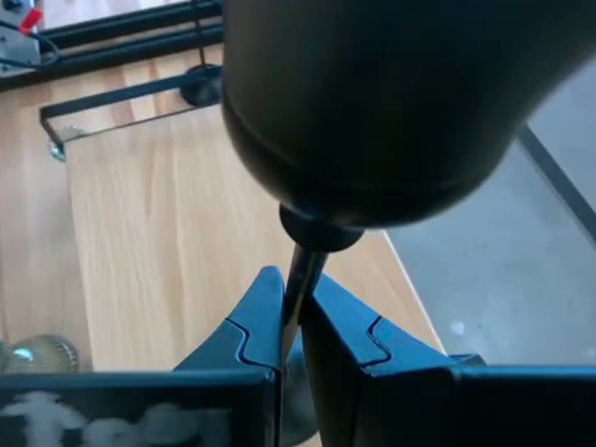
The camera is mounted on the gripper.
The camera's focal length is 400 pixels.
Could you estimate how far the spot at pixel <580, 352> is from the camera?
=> Around 128.5cm.
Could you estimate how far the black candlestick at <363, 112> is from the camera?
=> Around 4.9cm.
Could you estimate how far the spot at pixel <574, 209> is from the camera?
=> Around 152.5cm.
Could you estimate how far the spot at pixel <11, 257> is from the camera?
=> Around 38.5cm.
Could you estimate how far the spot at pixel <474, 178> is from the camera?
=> Around 6.1cm.
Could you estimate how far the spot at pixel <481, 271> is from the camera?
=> Around 137.3cm.
